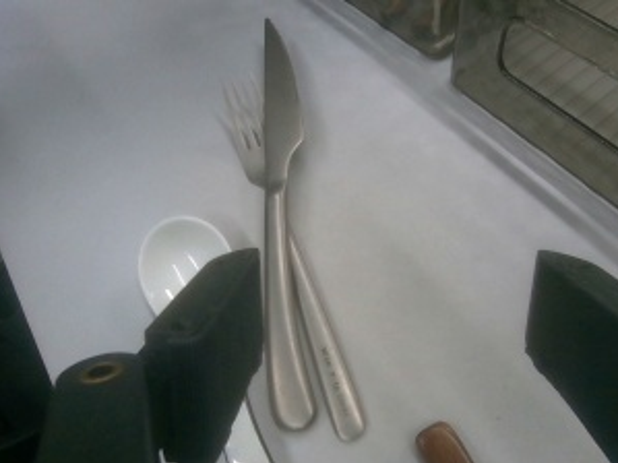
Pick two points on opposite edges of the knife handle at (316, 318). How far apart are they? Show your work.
Real span ≈ 9.8 cm
Opposite edges: (290, 232), (354, 439)
Span in the image = sqrt((354 - 290)^2 + (439 - 232)^2) = 217 px
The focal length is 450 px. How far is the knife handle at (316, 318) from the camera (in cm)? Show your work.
Depth = focal length * real span / span in the image = 450 * 9.8 / 217 = 20.3 cm
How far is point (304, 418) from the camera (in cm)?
18.1
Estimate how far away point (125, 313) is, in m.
0.212
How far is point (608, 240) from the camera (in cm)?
20.9
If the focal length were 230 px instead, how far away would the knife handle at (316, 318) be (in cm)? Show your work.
Depth = focal length * real span / span in the image = 230 * 9.8 / 217 = 10.4 cm
